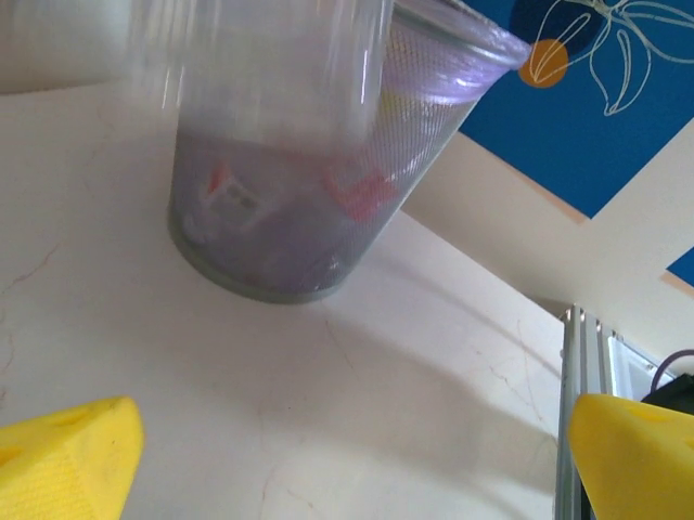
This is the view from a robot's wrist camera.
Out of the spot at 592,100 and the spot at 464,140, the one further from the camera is the spot at 464,140.
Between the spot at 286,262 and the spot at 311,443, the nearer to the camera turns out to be the spot at 311,443.
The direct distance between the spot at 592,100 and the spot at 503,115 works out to 11.2 cm.
